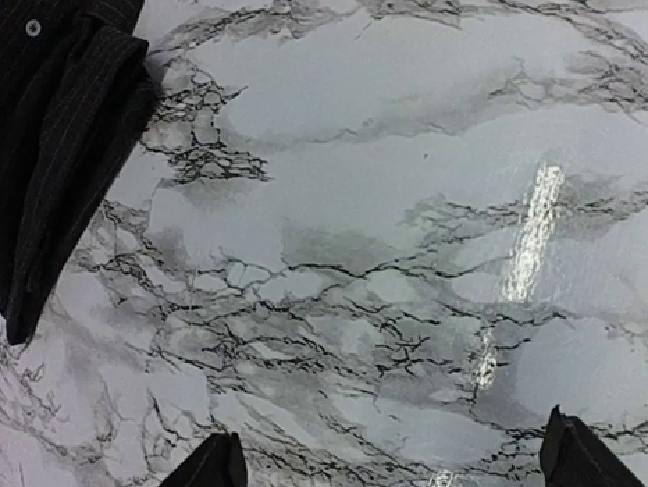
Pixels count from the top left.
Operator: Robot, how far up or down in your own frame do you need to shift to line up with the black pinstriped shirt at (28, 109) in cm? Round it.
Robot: Up: 4cm
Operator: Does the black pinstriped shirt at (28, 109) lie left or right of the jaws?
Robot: Left
